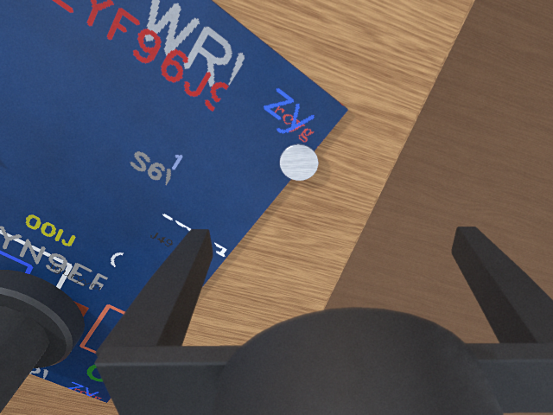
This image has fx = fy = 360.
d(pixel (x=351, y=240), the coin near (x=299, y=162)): 7.1 centimeters
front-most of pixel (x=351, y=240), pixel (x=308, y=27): pixel (x=308, y=27)
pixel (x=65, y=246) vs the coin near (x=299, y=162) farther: pixel (x=65, y=246)
